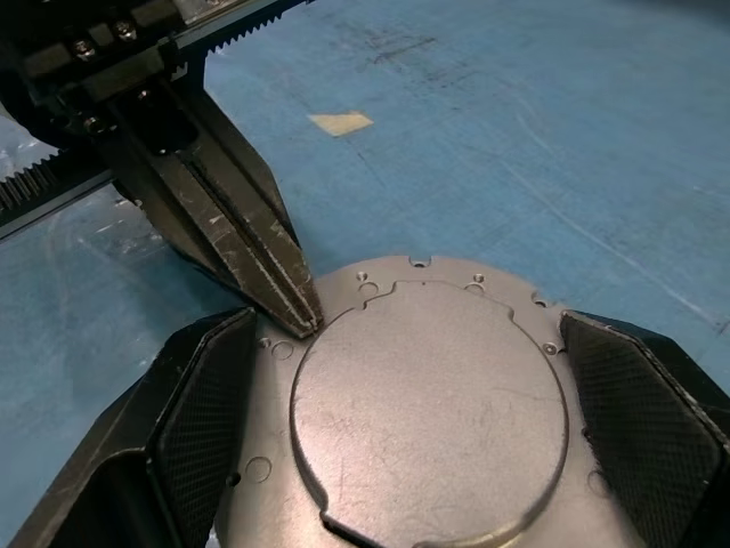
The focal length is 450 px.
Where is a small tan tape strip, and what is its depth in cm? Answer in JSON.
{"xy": [341, 121], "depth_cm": 24.2}
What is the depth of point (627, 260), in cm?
16.9
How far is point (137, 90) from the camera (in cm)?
10.5
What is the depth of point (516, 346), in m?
0.092
